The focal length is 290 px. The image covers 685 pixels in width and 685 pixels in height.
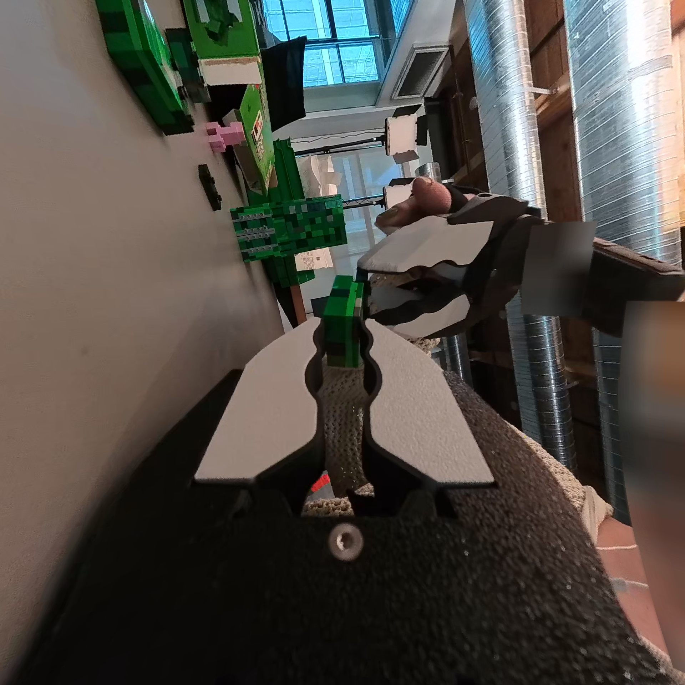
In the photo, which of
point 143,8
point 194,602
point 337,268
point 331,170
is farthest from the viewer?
point 337,268

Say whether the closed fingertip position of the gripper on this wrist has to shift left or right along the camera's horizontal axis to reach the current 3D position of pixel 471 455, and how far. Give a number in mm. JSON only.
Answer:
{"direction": "right", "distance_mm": 30}

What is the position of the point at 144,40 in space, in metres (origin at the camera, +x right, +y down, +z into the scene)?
(-0.083, -0.127, 0.120)

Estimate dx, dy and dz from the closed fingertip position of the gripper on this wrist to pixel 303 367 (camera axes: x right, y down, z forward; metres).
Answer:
(-0.014, 0.017, -0.048)

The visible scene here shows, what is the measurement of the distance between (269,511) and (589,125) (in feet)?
9.24

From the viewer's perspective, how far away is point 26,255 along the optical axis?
60 mm

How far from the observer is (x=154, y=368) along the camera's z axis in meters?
0.10

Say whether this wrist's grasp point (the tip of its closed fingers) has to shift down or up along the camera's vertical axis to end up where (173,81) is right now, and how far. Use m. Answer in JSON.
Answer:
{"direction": "up", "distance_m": 0.124}

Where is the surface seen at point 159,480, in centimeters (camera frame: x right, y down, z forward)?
(-4.0, 3.0, 6.2)

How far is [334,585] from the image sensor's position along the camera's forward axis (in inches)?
1.75

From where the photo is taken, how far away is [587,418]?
112.86 inches

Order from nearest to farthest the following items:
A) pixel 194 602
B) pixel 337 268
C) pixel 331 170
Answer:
pixel 194 602
pixel 331 170
pixel 337 268

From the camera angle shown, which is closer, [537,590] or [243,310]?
[537,590]

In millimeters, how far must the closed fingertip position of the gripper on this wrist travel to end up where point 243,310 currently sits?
189

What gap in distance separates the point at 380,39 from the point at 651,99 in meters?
3.72

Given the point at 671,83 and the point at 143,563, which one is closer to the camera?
the point at 143,563

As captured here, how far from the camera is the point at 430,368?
0.10 m

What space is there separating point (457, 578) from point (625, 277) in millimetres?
198

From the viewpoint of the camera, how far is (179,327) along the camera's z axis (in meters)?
0.13

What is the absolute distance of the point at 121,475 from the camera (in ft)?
0.24

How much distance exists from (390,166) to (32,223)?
5.16m

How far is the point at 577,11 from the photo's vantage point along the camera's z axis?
1.78 m

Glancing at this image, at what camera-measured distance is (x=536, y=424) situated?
276.8 cm

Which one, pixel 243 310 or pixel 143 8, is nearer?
pixel 143 8

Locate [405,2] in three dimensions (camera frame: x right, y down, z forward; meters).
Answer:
(0.701, -3.786, 3.198)

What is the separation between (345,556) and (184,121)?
0.21 m

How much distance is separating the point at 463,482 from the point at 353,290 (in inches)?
4.05
